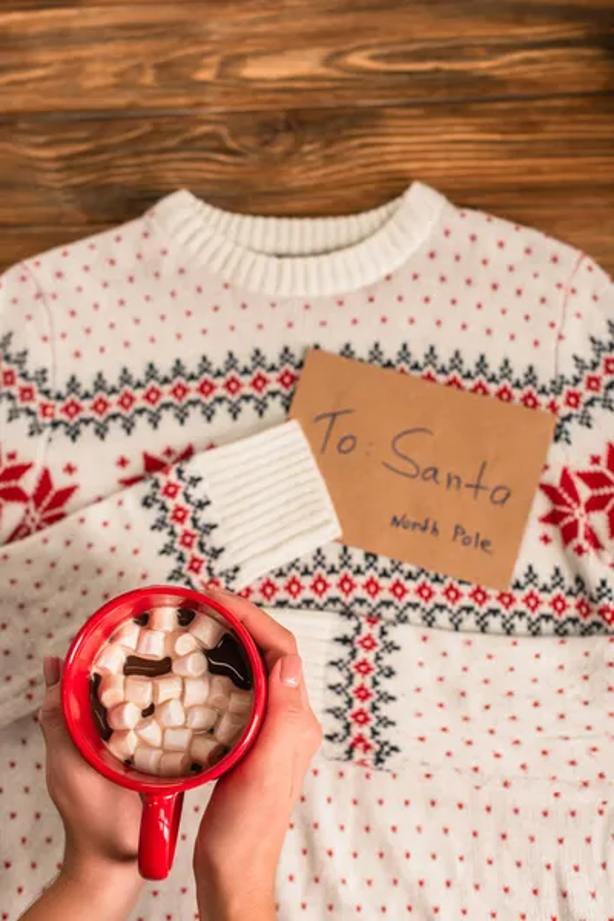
Question: will need to grip the ribbed cuff @ <264, 502>, how wide is it
In mm, please. Roughly is fine.
Answer: 85

Question: What would you say the width of the red mug @ <105, 760> is, in mm? Roughly is fine.
Answer: 95

Question: With the gripper opened to 200 mm, will the hot chocolate fit between the fingers? Return a boolean.
Answer: true

Question: Work out how long the kraft paper card is. In mm, please. Roughly is fine.
Answer: 172

Question: I need to know which of the sweater collar and the red mug @ <105, 760> is farther from the camera.
Answer: sweater collar

